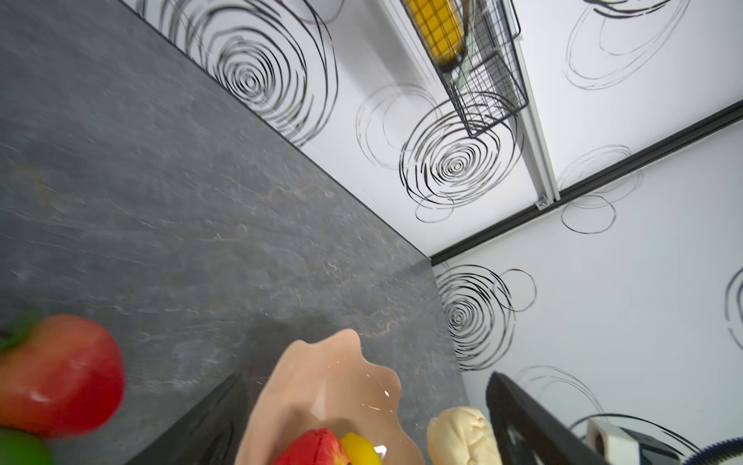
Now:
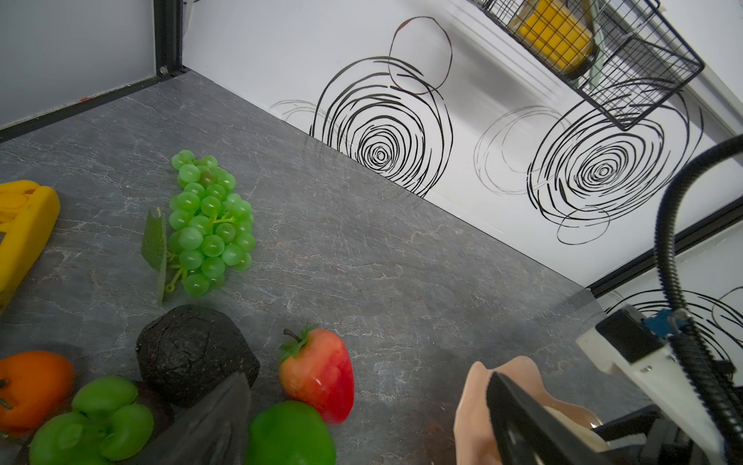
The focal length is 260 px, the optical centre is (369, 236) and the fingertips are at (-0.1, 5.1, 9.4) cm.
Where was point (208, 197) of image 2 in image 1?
out of view
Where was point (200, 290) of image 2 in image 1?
out of view
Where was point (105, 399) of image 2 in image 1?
out of view
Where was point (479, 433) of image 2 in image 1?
[292, 400]
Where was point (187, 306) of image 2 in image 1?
out of view
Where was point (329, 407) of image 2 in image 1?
[63, 422]
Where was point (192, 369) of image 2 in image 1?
out of view
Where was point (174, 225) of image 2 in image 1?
out of view
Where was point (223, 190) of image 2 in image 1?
out of view
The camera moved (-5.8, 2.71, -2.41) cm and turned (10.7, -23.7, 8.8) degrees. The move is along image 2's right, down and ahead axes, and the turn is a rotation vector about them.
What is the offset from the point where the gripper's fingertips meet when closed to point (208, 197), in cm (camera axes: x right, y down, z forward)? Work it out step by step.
Same point in image 1: out of view, so can't triangulate
Depth ~ 25.5 cm
Right of the camera ~ -15.8 cm
Down from the camera ~ -3.6 cm
Offset = (right, down, depth) - fingertips = (-15.8, -3.6, 25.5) - (-0.1, 5.1, 9.4) = (-15.7, -8.7, 16.1) cm
Would closing now pinch that exact spot? no
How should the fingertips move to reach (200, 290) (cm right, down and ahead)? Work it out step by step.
Same point in image 1: out of view, so can't triangulate
Depth ~ 22.8 cm
Right of the camera ~ -14.8 cm
Down from the camera ~ 4.4 cm
Offset = (right, down, depth) - fingertips = (-14.8, 4.4, 22.8) - (-0.1, 5.1, 9.4) = (-14.7, -0.7, 13.4) cm
Would closing now pinch that exact spot? no
